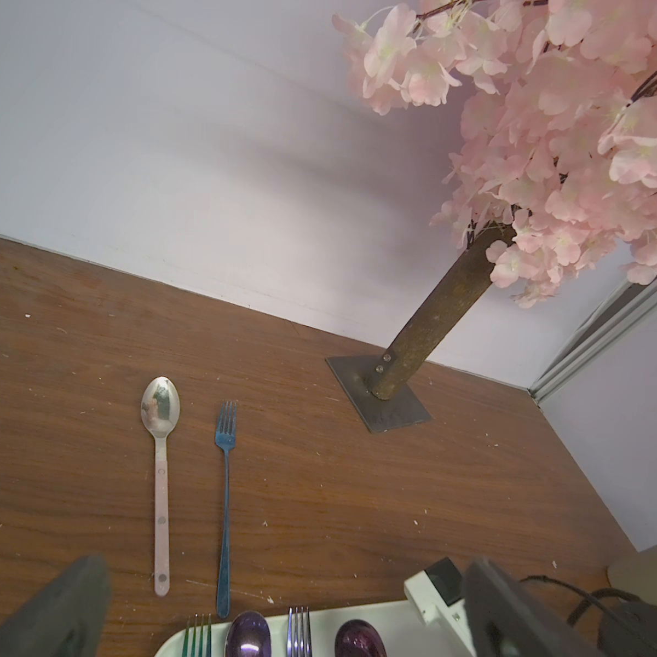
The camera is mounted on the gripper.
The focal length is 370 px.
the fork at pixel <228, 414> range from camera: 471 mm.
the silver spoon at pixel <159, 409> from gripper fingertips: 345 mm.
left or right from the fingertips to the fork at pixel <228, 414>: Left.
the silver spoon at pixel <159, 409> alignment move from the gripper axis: 137 mm left, 147 mm down.
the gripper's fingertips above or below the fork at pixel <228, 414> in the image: Below.
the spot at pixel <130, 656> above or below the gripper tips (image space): Below.
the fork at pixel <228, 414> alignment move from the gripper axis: 68 mm left, 186 mm down.
